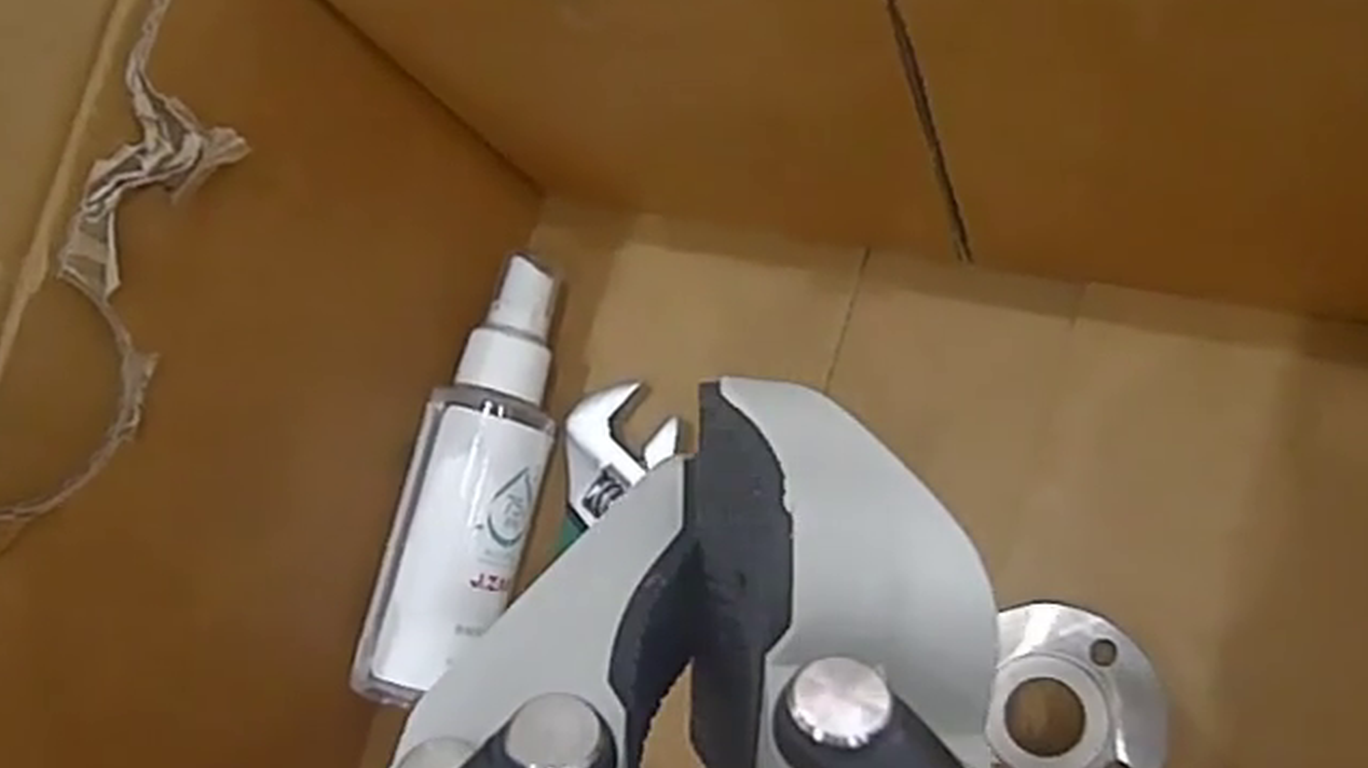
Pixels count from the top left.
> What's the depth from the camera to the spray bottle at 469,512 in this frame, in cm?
around 29.0 centimeters
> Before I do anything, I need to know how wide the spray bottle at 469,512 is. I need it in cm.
around 3.8 centimeters
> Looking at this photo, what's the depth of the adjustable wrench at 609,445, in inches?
around 12.0 inches
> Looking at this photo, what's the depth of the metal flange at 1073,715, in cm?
around 25.4 centimeters
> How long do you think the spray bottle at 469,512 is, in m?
around 0.133 meters
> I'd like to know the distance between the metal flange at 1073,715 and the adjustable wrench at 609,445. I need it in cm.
around 14.7 centimeters
